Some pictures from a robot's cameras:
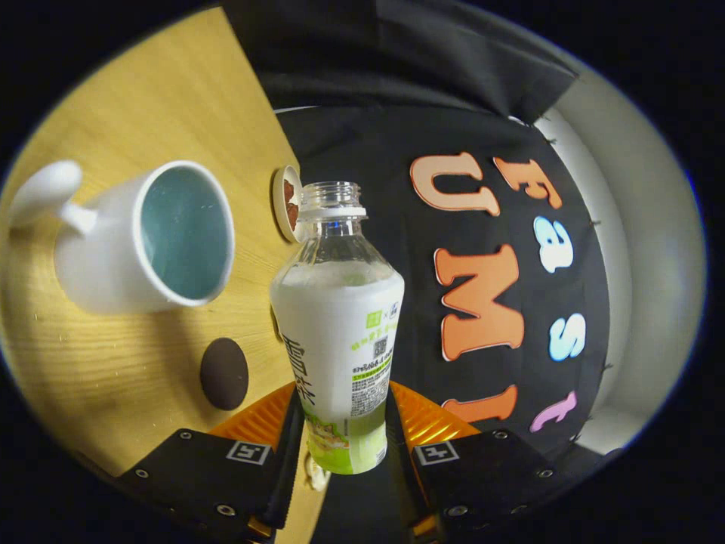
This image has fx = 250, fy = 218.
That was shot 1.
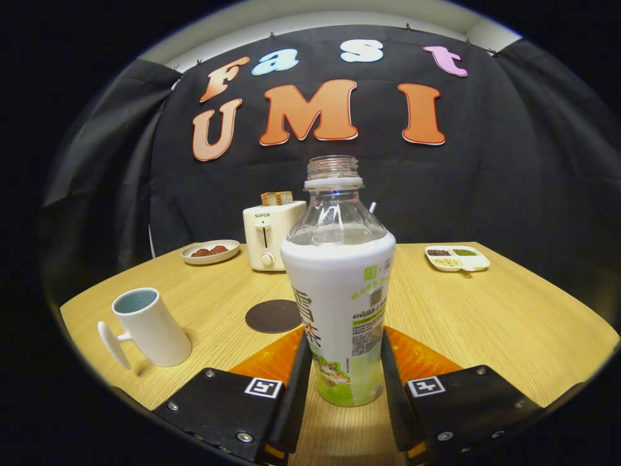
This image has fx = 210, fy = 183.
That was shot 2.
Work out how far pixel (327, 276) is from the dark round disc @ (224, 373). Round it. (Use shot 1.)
approximately 18 centimetres
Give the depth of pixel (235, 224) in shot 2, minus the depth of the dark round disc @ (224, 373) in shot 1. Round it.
51 centimetres
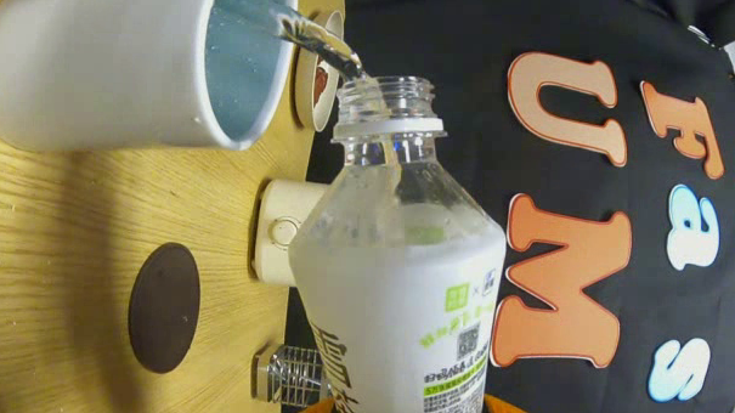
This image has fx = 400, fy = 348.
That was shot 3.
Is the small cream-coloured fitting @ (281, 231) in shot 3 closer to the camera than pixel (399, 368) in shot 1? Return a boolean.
true
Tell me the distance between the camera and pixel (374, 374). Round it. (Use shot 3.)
approximately 9 centimetres
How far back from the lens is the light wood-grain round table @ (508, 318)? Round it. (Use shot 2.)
approximately 17 centimetres
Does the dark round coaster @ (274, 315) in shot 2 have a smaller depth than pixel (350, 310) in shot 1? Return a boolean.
false
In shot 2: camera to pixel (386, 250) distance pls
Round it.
approximately 8 centimetres
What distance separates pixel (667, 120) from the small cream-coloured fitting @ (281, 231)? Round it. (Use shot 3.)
approximately 82 centimetres
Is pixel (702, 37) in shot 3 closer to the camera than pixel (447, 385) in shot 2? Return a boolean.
false
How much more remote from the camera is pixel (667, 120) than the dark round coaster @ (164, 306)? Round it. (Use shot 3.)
approximately 42 centimetres
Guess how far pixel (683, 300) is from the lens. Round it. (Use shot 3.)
approximately 58 centimetres
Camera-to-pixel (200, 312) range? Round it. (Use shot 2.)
approximately 27 centimetres
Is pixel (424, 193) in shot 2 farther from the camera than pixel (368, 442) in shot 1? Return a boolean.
true
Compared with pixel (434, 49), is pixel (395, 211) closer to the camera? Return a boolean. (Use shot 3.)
true
